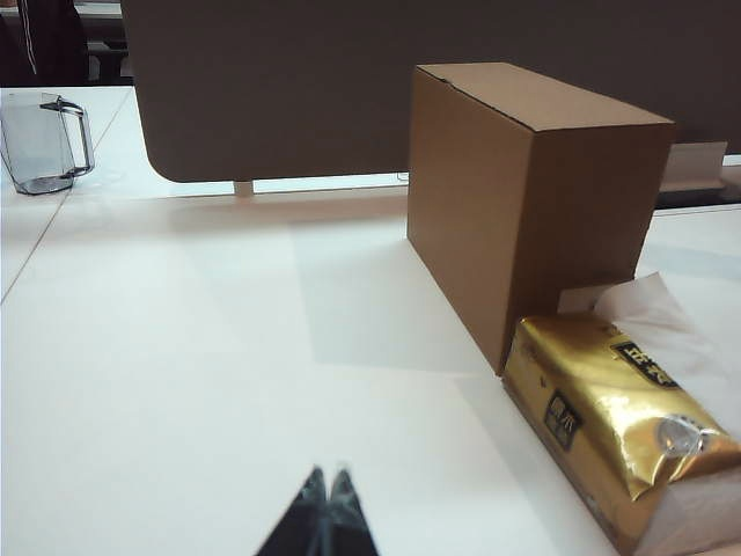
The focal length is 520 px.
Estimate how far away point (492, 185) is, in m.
0.342
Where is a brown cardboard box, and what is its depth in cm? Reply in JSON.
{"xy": [536, 170], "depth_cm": 29.6}
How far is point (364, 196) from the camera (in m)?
0.667
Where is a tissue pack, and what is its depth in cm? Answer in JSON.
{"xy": [650, 460], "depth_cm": 23.9}
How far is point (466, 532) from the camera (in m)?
0.263
